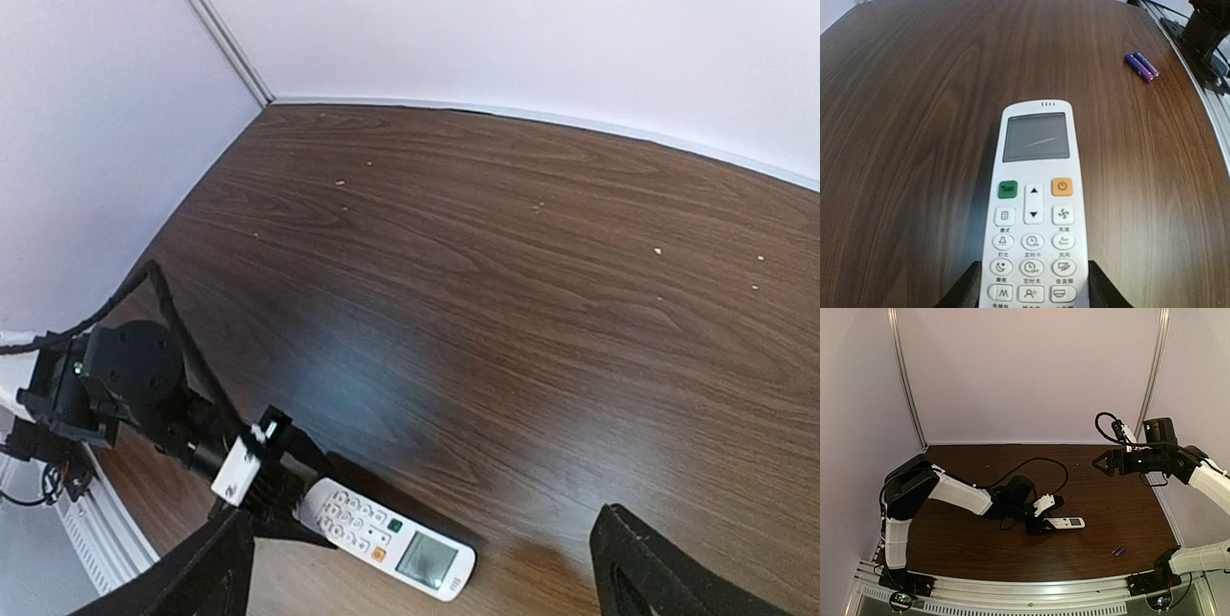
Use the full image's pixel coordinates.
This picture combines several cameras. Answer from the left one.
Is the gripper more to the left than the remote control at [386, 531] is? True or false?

false

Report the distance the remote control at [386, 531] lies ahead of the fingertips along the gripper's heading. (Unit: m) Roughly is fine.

0.15 metres

